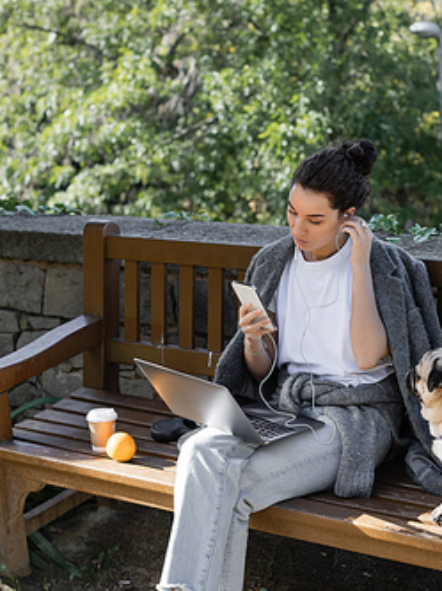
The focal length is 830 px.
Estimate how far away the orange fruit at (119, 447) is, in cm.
259.6
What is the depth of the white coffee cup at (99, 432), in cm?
268.2
